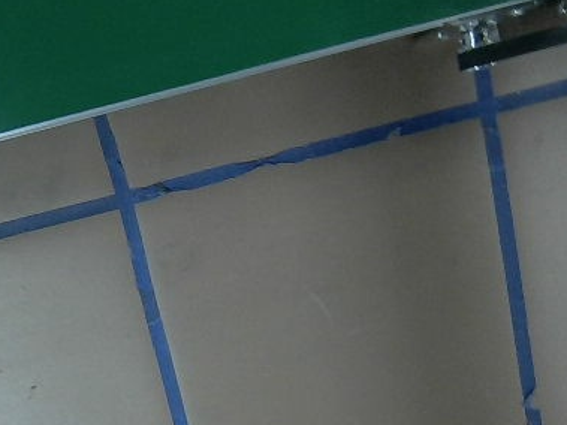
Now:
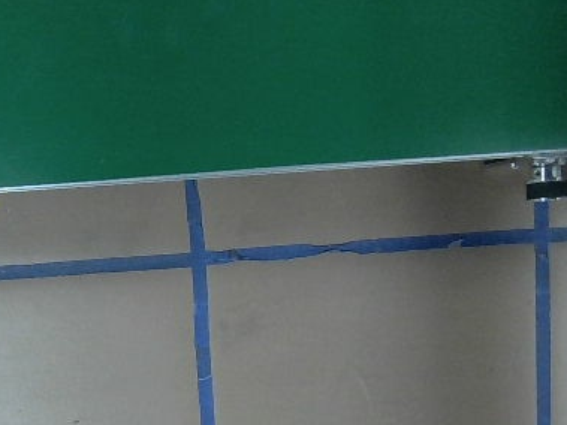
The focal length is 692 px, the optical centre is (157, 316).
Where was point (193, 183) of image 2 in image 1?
[103, 118]
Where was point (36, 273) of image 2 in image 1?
out of view
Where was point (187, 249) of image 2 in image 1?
[111, 190]
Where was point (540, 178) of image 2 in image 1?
[470, 45]
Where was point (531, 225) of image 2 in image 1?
[474, 98]
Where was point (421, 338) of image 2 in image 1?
[373, 241]
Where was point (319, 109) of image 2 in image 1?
[204, 16]
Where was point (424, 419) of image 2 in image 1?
[389, 325]
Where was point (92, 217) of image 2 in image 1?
[6, 176]
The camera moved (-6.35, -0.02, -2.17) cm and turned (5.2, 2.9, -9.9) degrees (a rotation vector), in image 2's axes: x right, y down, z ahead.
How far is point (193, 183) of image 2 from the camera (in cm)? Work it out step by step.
Same point in image 1: (103, 118)
Lens distortion: small
Corrected for the turn = (103, 118) rotated by (-5.2, -2.9, 9.9) degrees = (98, 174)
Parallax in x = 98 − 193 = -95 px
Pixels from centre = 98 − 157 = -59 px
Depth = (focal length × move right − pixels from centre × move ahead) / parallax = (692 × (-6.35) − (-59) × (-2.17)) / (-95) = (-4394.2 − 128.03) / (-95) = -4522.23 / (-95) = 47.6 cm
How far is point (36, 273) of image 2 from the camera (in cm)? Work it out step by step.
Same point in image 1: out of view, so can't triangulate
Depth ≈ 48.5 cm
